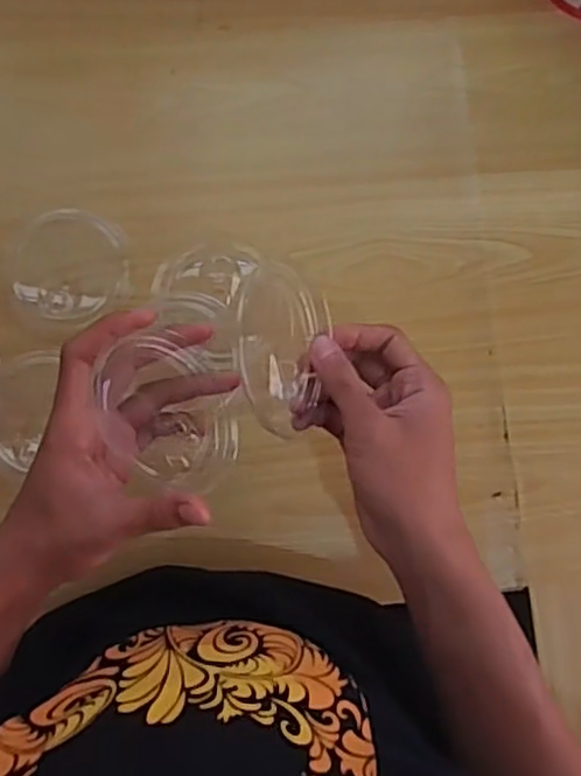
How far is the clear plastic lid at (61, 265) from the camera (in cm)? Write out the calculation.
Endpoints: (68, 208), (68, 336)
Actual span ≈ 9.4 cm
Apparent span = 336 - 208 = 128 px
Focal length ≈ 710 px
Depth = focal length · actual span / apparent span = 710 · 9.4 / 128 = 52.1 cm
